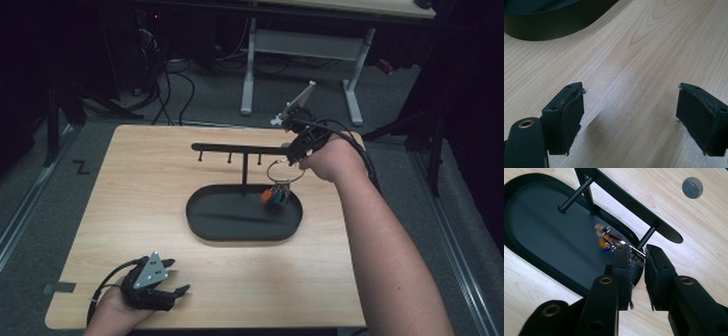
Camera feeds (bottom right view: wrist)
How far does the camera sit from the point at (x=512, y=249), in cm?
Looks like 29.9 cm.
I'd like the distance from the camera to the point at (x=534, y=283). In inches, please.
About 12.0 in from the camera.
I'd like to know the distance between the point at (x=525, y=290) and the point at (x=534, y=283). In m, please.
About 0.021 m.
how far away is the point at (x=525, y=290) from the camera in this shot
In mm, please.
The depth is 303 mm.
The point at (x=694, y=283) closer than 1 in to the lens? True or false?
False.
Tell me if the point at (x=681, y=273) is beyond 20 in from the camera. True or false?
False.
